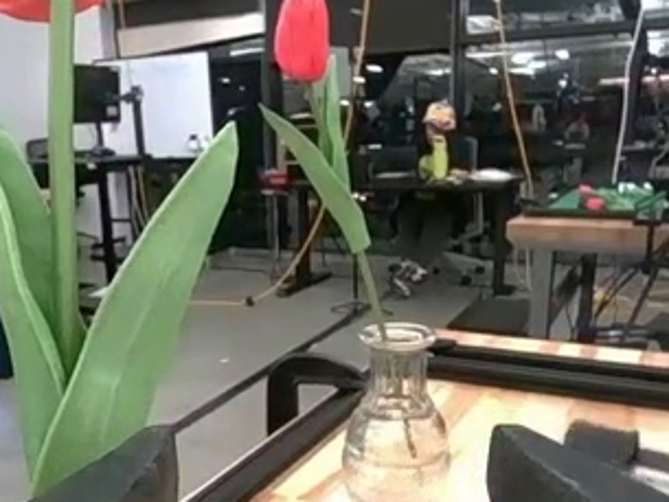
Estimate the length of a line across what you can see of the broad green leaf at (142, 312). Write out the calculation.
Actual size: about 1.4 cm
Endpoints: (106, 298), (181, 328)
Size in pixels = sqrt((181 - 106)^2 + (328 - 298)^2) = 81 px
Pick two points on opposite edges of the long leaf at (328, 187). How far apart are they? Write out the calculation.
Actual size: about 9.0 cm
Endpoints: (284, 119), (367, 246)
Size in pixels = sqrt((367 - 284)^2 + (246 - 119)^2) = 152 px
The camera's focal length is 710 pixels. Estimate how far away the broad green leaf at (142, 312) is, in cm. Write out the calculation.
Depth = focal length * actual size / size in pixels = 710 * 1.4 / 81 = 12.3 cm
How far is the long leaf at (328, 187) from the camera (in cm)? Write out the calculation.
Depth = focal length * actual size / size in pixels = 710 * 9.0 / 152 = 42.0 cm
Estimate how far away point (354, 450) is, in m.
0.474
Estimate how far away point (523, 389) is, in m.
0.723
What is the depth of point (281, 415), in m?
0.719
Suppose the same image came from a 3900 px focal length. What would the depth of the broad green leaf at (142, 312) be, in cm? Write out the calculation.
Depth = focal length * actual size / size in pixels = 3900 * 1.4 / 81 = 67.4 cm
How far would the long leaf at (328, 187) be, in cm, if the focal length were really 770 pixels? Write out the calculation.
Depth = focal length * actual size / size in pixels = 770 * 9.0 / 152 = 45.6 cm
